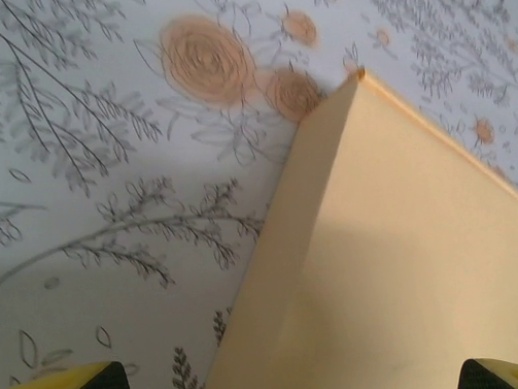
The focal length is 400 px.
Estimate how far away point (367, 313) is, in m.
0.121
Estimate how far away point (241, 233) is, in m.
0.153
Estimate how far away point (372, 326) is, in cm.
12.1
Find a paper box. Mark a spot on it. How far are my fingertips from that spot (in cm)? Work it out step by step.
Where the fingertips would meet: pixel (293, 379), depth ≈ 9.4 cm
Paper box: pixel (395, 284), depth ≈ 12.9 cm
Ahead = object depth − fingertip depth = 12.9 − 9.4 = 3.5 cm
Right of the fingertips ≈ 3.4 cm
Down from the fingertips ≈ -1.8 cm
Total distance = √(ahead² + right² + down²) = √(3.5² + 3.4² + (-1.8)²) = 5.2 cm
